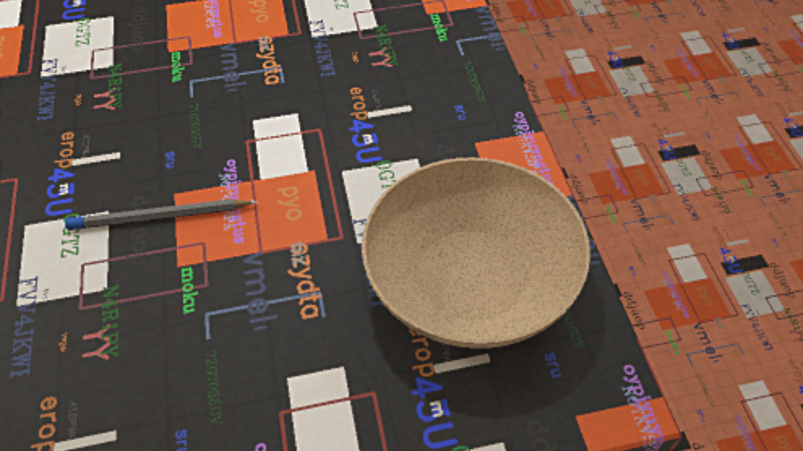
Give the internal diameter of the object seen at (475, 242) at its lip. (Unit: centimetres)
12
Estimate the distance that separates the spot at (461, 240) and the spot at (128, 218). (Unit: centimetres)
21
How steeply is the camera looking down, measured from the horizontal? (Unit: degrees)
53
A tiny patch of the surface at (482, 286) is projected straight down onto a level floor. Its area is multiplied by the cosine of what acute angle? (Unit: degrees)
0
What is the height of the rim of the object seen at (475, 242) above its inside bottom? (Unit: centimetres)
3
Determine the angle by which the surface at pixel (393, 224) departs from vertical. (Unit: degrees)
43
